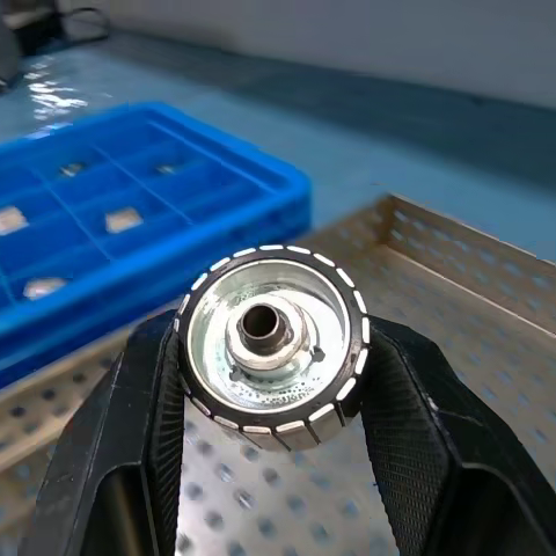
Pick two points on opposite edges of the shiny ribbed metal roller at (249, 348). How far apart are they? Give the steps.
Real span ~ 3.4 cm
Edge pixels: (183, 348), (367, 348)
Span in pixels = 367 - 183 = 184 px
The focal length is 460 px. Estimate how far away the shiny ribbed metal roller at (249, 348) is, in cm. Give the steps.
Depth = focal length * real span / span in pixels = 460 * 3.4 / 184 = 8.5 cm
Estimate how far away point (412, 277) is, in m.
0.291
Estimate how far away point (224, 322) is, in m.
0.096
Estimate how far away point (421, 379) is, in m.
0.070
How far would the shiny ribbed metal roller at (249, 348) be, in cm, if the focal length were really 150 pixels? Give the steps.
Depth = focal length * real span / span in pixels = 150 * 3.4 / 184 = 2.8 cm
